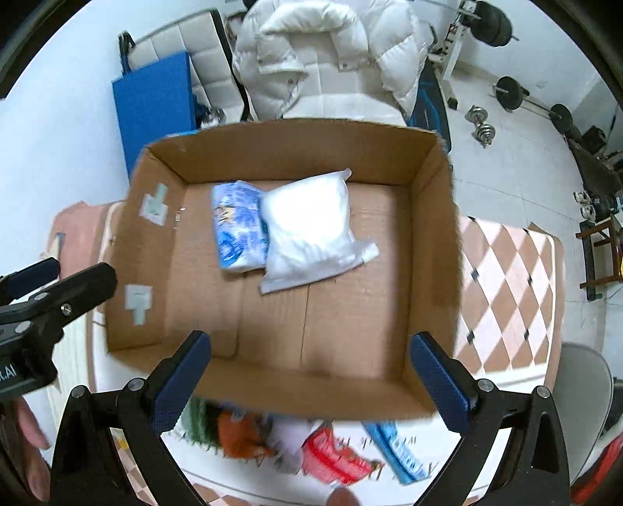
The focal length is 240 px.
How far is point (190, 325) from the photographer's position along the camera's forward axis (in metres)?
0.273

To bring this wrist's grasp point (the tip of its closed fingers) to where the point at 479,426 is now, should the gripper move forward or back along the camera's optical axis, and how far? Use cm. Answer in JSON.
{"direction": "back", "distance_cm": 8.6}

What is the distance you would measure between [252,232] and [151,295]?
16.0cm

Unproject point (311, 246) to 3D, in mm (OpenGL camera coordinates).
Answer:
(0, 14, -222)

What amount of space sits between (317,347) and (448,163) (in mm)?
229

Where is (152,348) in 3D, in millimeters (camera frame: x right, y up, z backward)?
(-199, -108, -237)

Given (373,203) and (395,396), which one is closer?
(395,396)

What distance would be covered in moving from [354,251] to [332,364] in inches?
5.05

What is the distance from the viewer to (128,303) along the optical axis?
21.4 cm

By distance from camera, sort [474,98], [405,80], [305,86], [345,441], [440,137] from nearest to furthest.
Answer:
[440,137] → [345,441] → [405,80] → [305,86] → [474,98]

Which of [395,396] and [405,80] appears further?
[405,80]

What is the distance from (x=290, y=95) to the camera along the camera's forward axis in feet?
2.027

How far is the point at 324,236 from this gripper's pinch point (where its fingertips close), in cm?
11.1

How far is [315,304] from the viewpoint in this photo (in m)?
0.267

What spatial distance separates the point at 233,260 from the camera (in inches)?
8.89

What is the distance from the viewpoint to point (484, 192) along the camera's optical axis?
96.6 cm

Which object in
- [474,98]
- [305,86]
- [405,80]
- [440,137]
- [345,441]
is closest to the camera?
[440,137]

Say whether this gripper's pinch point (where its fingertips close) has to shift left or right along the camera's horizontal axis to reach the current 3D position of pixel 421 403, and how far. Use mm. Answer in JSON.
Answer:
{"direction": "right", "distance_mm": 93}

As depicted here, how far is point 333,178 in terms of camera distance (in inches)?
9.08

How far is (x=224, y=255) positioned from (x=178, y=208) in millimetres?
145

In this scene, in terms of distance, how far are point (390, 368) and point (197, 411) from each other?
24.3 cm

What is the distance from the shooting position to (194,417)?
22.9cm

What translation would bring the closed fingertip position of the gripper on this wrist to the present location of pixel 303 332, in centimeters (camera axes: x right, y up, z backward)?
(-1.0, -4.3, -13.3)

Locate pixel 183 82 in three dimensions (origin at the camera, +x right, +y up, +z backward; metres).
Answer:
(-0.388, 0.546, -0.493)

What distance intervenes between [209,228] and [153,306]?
0.128 meters

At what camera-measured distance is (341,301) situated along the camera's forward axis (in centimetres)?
26.5

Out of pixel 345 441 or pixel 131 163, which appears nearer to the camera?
pixel 345 441
